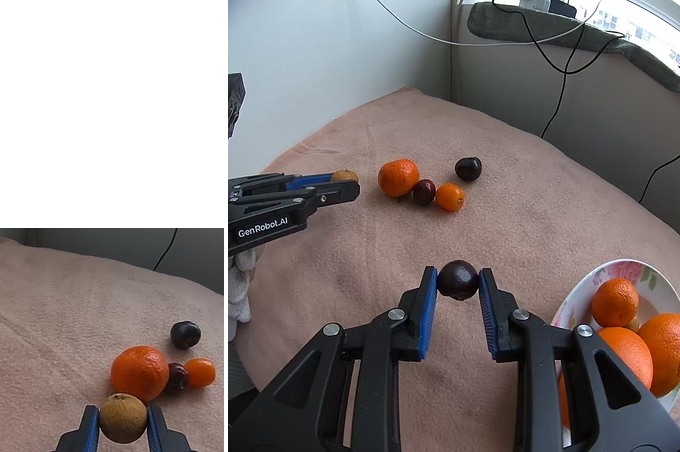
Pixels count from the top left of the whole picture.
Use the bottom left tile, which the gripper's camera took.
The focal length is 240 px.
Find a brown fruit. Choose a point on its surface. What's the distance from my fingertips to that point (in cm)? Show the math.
Where the fingertips would meet: pixel (122, 413), depth ≈ 13.1 cm
Brown fruit: pixel (123, 418), depth ≈ 10.9 cm
Forward = object depth − fingertip depth = 10.9 − 13.1 = -2.2 cm
Right of the fingertips ≈ 0.0 cm
Down from the fingertips ≈ -0.3 cm
Distance = √(forward² + right² + down²) = √((-2.2)² + 0.0² + (-0.3)²) = 2.2 cm
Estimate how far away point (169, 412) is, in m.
0.175
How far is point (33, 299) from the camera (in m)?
0.217
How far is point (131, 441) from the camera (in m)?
0.113
